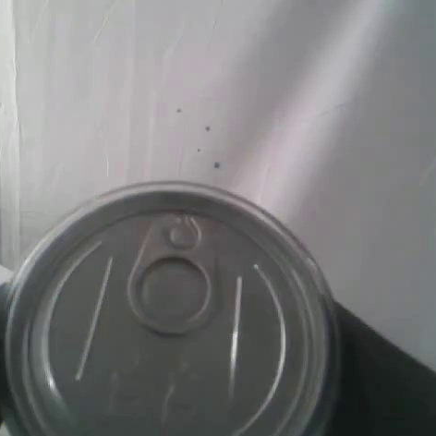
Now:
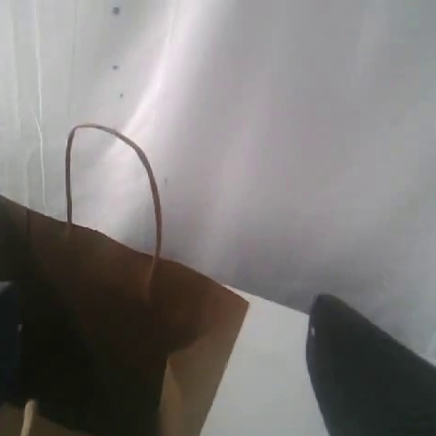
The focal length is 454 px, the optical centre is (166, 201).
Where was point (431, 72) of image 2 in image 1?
out of view
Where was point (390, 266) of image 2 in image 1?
out of view
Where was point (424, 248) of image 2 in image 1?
out of view
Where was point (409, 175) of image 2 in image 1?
out of view
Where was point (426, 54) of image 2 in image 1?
out of view
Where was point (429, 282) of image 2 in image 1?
out of view
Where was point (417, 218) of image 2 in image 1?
out of view
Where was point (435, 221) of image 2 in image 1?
out of view
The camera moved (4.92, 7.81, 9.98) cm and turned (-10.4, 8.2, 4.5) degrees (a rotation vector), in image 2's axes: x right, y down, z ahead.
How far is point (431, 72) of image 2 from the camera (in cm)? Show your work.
In image 1: out of view, so can't triangulate
Estimated depth ~ 52.3 cm
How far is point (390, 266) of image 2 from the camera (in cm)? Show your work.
In image 1: out of view, so can't triangulate
Estimated depth ~ 66.7 cm
